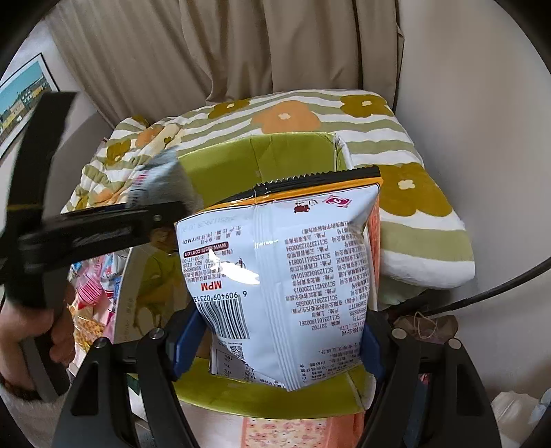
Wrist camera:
Which lies at a shorter distance from the camera: the grey bag at (165,179) or the green box at (275,151)?
Answer:
The closer one is the grey bag.
How far from the camera would you say the surface at (304,220) is? A rough figure will do.
Answer:
3 inches from the camera.
Compute the depth of the white snack bag at (292,269) in camera coordinates. A rough figure will do.
Answer:
Maybe 3 inches.
Identify the one closer to the camera: the surface at (203,194) or the surface at (187,94).
Answer:
The surface at (203,194).
Out of the surface at (399,268) and the surface at (242,135), which one is the farther away?
Answer:
Farther: the surface at (242,135)
Let me know the depth of the surface at (405,160). A rough figure will do.
Answer:
Depth: 22 inches.
what is distance between the green box at (275,151) and the white snack bag at (292,269)
A rough figure will do.
Answer:
They're about 10 inches apart.
Q: distance between the surface at (304,220) and the surface at (187,94)? A rough figure will do.
Answer:
My estimate is 62 inches.
